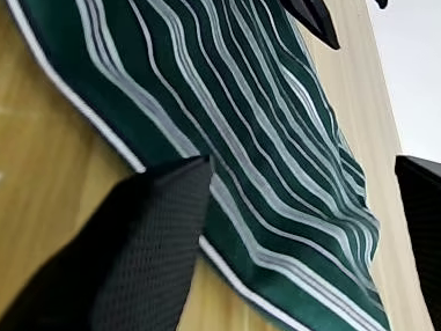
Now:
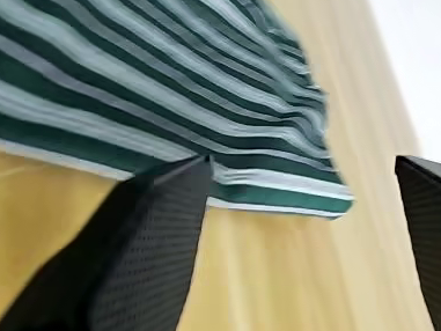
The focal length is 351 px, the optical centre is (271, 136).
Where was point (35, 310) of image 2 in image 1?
on the gripper
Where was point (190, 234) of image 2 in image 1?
on the gripper
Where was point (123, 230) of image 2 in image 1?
on the gripper
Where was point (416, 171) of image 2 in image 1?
on the gripper
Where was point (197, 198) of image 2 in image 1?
on the gripper
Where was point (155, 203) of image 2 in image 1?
on the gripper
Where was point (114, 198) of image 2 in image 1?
on the gripper
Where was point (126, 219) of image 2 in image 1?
on the gripper
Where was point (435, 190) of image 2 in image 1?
on the gripper
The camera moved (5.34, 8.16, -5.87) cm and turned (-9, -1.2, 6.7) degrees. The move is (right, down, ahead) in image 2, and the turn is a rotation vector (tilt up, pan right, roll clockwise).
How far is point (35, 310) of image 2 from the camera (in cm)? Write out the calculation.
In image 1: it moves with the camera, so can't triangulate
Depth by eye ~ 5.4 cm
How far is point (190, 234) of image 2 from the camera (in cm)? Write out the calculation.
In image 1: it moves with the camera, so can't triangulate
Depth by eye ~ 8.8 cm
